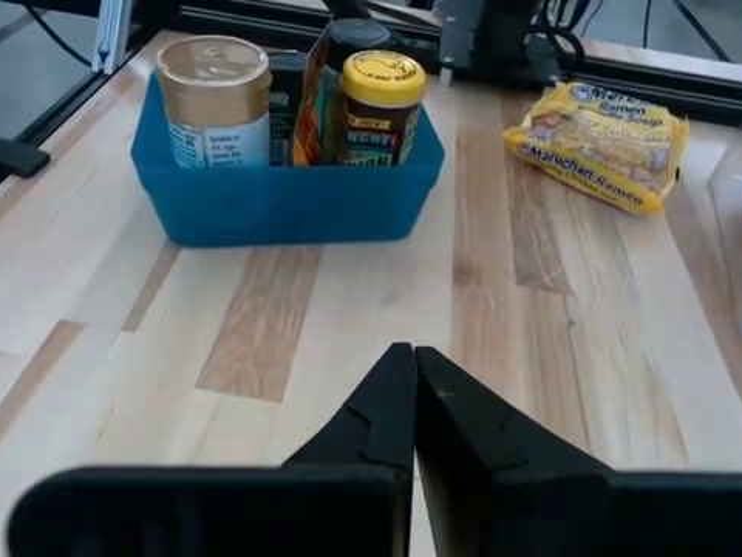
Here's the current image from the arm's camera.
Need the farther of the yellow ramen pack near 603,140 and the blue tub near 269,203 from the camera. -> the yellow ramen pack
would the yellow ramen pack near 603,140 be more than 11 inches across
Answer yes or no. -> no
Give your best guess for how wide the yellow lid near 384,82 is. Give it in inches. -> roughly 1.8 inches
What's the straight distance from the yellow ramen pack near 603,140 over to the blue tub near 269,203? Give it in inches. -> roughly 10.7 inches
